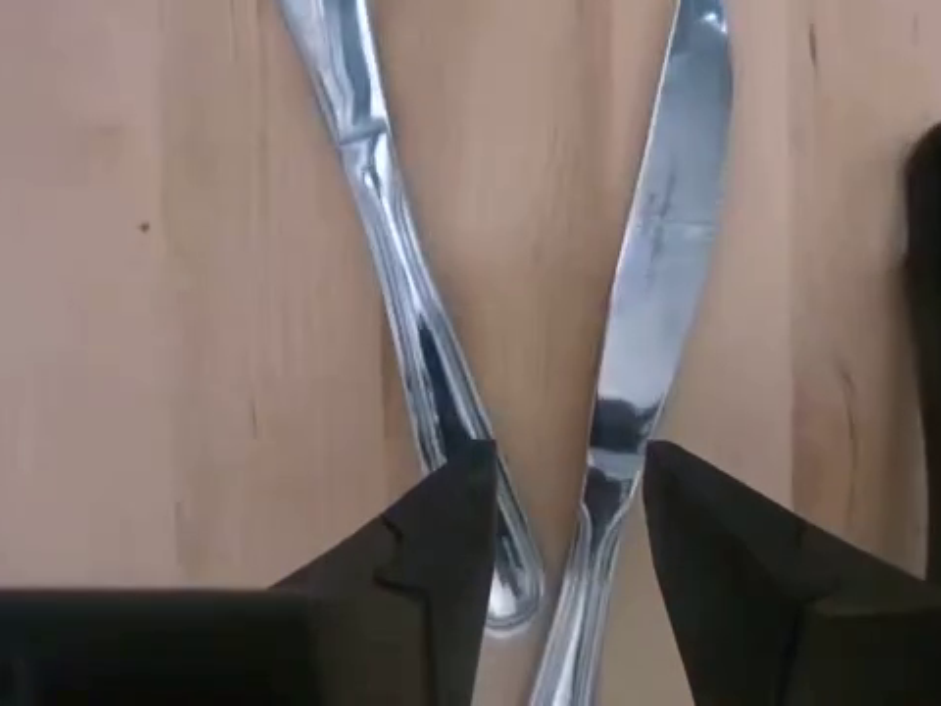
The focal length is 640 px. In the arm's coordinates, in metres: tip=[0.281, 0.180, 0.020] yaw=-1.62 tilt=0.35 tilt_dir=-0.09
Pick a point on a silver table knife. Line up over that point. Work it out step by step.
Silver table knife: pixel (659, 275)
Spot straight below the gripper: (567, 438)
Gap right in the image ≈ 0.019 m
Gap up in the image ≈ 0.036 m
Image right, in the arm's axes = (cos(yaw), sin(yaw)) = (cos(-1.62), sin(-1.62)) = (-0.049, -0.999)
Image up, in the arm's axes = (-sin(yaw), cos(yaw)) = (0.999, -0.049)
Move = gap right * image right + gap up * image up = 0.019 * (-0.049, -0.999) + 0.036 * (0.999, -0.049) = (0.035, -0.021) m
Target = tip + move = (0.281, 0.180) + (0.035, -0.021) = (0.316, 0.159) m
Distance to move = sqrt(0.035^2 + (-0.021)^2) = 0.041 m
Lined up before moving (within 0.02 m)? 0.041 >= 0.02, so no
